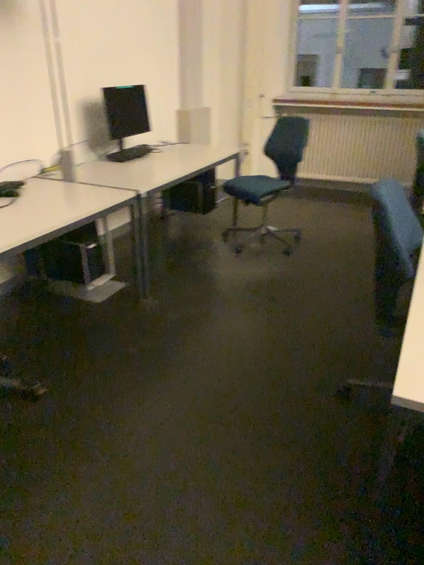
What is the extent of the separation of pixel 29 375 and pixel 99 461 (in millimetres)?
729

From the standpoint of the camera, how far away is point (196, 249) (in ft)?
12.7

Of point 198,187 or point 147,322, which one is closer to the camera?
point 147,322

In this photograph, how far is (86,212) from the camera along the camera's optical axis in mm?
2402

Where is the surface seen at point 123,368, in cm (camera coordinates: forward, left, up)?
(238, 44, -47)

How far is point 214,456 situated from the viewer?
1855 millimetres

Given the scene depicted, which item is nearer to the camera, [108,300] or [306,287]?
[108,300]

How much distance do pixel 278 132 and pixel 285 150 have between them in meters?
0.16

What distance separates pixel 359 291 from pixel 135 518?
2.15m

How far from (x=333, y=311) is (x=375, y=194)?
48.1 inches

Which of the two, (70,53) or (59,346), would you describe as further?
(70,53)

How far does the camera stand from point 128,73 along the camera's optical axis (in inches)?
155

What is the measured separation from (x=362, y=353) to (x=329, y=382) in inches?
13.2

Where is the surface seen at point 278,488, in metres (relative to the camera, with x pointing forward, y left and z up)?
(1.72, -0.25, -0.77)

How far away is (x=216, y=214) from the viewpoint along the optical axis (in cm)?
479

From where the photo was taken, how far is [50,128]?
3.20 meters

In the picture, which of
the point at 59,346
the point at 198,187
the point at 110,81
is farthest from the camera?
the point at 198,187

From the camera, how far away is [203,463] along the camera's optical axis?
182cm

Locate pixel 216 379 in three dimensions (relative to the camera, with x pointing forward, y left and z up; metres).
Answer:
(2.31, -0.03, -0.51)

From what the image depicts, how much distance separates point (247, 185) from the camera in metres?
3.94

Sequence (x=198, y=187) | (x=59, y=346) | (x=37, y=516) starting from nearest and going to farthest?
(x=37, y=516) → (x=59, y=346) → (x=198, y=187)

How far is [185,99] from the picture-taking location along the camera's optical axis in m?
4.80

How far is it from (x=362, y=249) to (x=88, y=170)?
224 cm
